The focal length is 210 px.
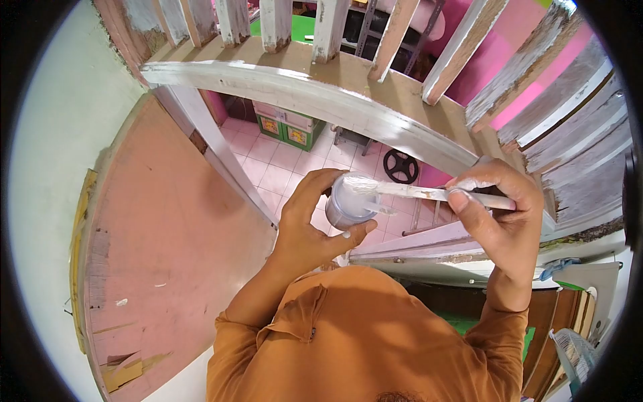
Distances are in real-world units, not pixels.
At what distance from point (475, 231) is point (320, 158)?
2.39 meters

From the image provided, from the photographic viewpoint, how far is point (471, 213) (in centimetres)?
12.0

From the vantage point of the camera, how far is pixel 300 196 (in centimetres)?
22.6

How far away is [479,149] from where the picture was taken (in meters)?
0.19

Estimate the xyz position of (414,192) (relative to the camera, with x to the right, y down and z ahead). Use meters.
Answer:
(0.074, -0.006, 0.162)

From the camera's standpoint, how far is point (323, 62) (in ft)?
0.65

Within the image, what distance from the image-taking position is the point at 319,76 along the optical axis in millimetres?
193

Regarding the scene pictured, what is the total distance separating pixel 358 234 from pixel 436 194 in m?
0.10

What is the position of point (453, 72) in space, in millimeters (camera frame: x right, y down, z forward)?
(126, -126, 144)

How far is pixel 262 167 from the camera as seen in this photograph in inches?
90.88

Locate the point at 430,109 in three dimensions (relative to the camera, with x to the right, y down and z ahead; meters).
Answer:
(0.122, -0.105, 0.200)

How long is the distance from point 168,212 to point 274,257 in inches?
13.55

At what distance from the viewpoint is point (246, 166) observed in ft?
7.31

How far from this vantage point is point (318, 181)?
0.23 m

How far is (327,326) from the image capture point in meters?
0.23

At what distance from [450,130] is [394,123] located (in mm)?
71
